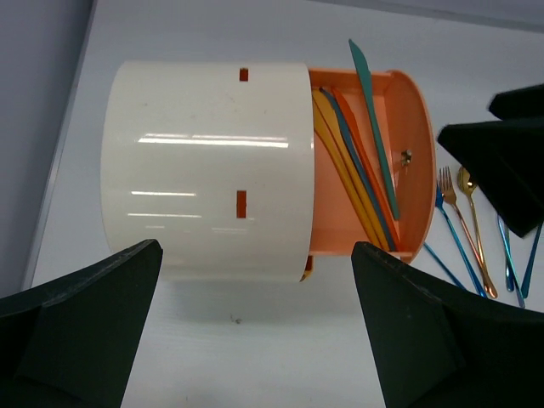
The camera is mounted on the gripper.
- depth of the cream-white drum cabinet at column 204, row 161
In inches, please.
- 9.7 inches.
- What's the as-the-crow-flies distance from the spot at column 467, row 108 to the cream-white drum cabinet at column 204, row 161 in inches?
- 20.7 inches.
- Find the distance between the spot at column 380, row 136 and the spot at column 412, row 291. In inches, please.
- 10.9 inches.
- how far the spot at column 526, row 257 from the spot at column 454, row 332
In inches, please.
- 22.8 inches.
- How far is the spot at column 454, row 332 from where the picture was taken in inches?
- 2.8 inches.
